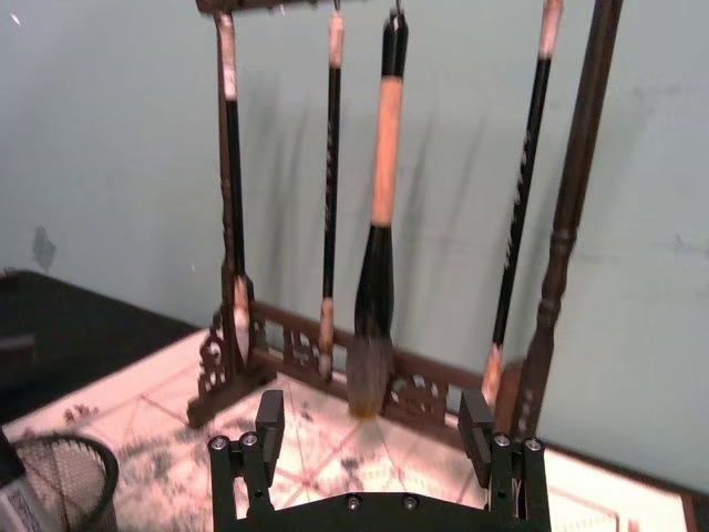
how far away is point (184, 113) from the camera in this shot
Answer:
47.8 centimetres
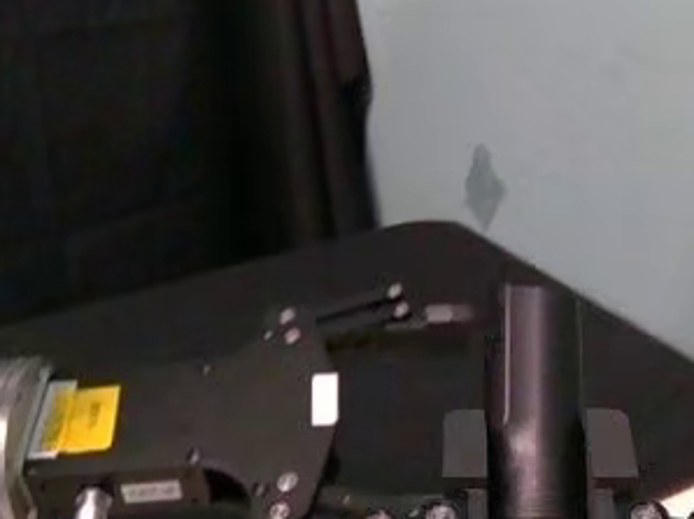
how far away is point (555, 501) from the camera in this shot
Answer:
15.4 centimetres
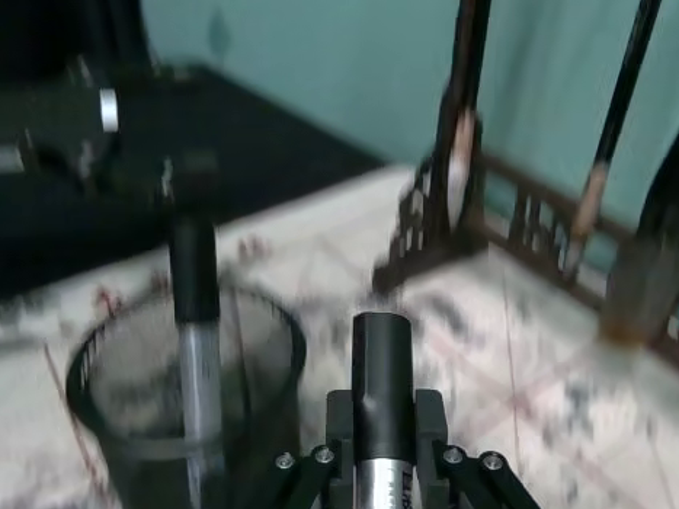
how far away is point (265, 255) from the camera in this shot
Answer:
42.7 centimetres
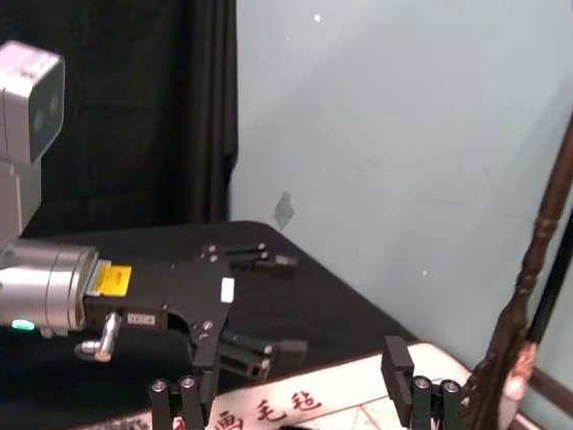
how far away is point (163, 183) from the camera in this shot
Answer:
86.0 centimetres
